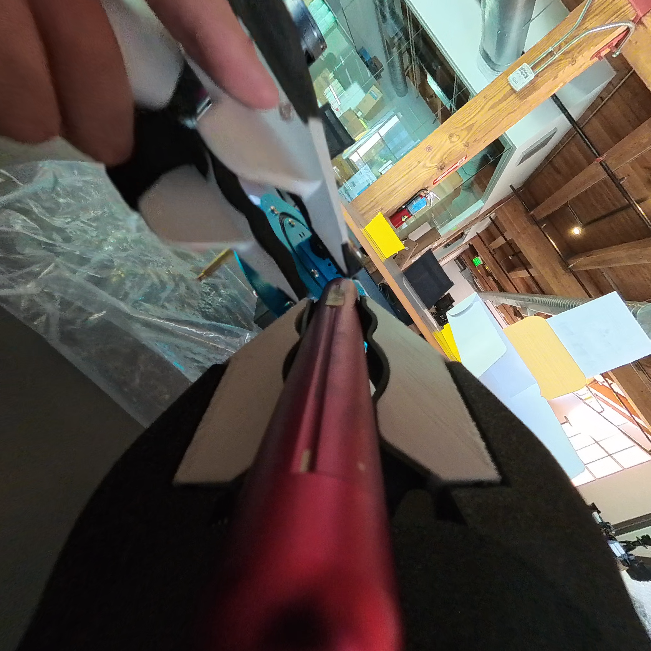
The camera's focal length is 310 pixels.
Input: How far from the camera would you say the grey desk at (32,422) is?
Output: 11.1 centimeters
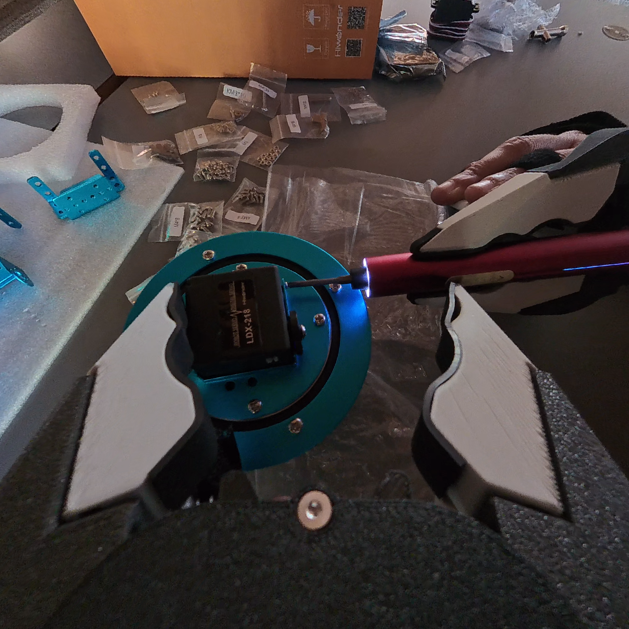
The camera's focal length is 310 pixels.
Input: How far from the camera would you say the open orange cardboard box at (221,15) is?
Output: 29.1 centimeters
